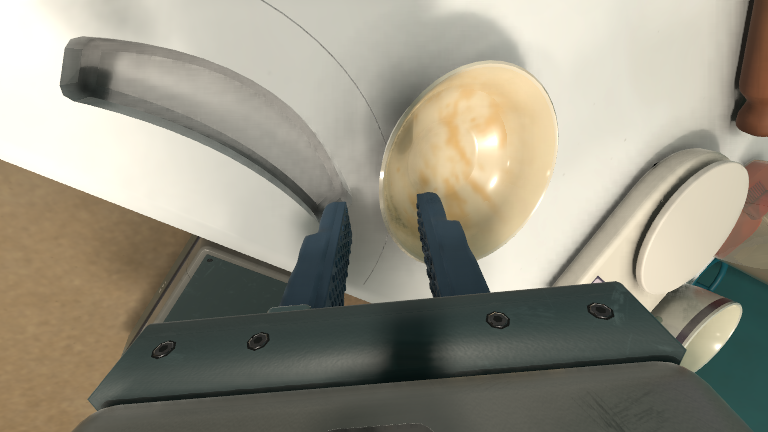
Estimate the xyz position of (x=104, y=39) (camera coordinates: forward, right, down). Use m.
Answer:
(0.148, -0.124, -0.078)

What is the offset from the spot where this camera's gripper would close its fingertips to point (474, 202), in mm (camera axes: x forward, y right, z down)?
(63, 62, -9)

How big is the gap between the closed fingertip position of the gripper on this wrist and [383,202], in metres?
0.007

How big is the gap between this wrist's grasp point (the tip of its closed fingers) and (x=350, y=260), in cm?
7.0

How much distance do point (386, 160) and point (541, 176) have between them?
0.110 m

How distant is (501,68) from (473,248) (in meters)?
0.106

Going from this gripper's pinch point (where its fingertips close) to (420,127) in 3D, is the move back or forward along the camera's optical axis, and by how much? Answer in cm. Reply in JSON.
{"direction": "forward", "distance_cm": 3.0}

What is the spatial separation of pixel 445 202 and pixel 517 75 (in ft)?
0.285

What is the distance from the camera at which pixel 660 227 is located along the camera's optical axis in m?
0.287

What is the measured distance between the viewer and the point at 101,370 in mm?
1065

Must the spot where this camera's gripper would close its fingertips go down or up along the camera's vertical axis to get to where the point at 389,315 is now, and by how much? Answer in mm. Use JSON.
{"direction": "down", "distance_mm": 22}

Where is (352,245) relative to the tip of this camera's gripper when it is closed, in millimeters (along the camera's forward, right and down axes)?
(55, -20, 20)

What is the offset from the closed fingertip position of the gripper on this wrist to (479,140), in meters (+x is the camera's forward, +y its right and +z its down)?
(0.051, 0.062, -0.048)

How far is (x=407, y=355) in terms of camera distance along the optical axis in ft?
0.209

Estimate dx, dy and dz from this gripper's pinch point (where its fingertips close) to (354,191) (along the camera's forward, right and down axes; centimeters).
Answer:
(3.9, -1.8, -1.5)

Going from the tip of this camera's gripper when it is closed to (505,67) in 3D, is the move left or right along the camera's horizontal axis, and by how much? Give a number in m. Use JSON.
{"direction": "right", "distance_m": 0.060}

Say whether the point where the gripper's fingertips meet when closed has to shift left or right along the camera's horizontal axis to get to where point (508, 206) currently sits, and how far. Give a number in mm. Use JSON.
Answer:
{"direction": "right", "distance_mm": 83}

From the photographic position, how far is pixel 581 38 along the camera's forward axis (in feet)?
0.728

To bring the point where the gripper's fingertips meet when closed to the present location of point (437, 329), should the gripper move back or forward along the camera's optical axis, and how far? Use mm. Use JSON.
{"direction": "back", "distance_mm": 96}

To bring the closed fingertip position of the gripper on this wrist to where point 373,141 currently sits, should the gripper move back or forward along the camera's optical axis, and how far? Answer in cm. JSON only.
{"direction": "forward", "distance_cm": 3.1}
